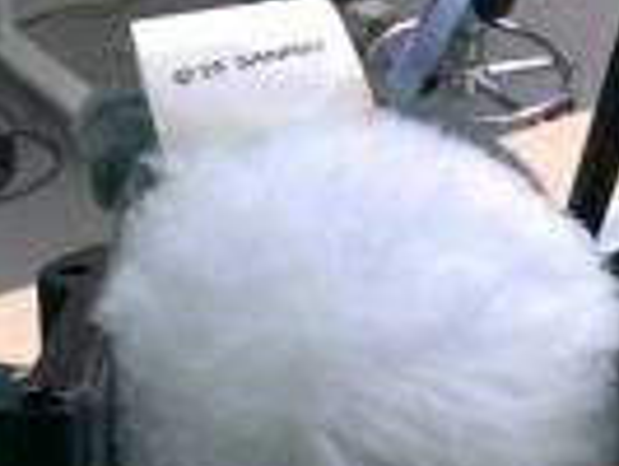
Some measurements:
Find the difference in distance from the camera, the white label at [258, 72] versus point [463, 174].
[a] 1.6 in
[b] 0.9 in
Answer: a
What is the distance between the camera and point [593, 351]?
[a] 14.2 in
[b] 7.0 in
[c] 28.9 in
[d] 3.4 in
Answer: d
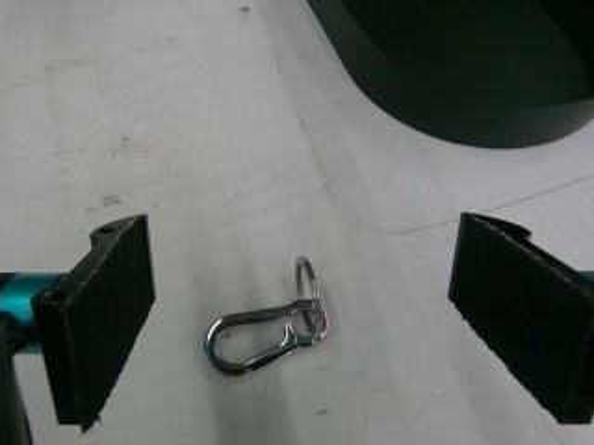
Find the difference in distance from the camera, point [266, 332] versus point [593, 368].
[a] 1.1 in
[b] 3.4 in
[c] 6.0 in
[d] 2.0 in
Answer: b
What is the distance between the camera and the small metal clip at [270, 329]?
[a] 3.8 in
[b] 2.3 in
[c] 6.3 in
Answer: c
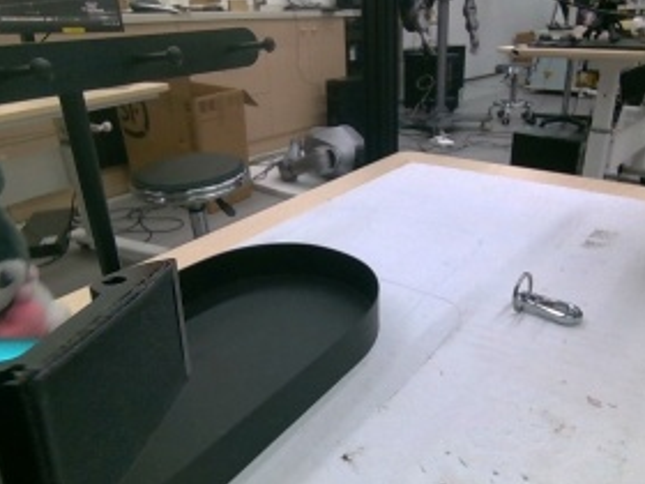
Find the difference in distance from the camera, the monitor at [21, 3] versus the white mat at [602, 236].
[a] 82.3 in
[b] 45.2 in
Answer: b
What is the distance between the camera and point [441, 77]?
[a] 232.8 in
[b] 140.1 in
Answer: b
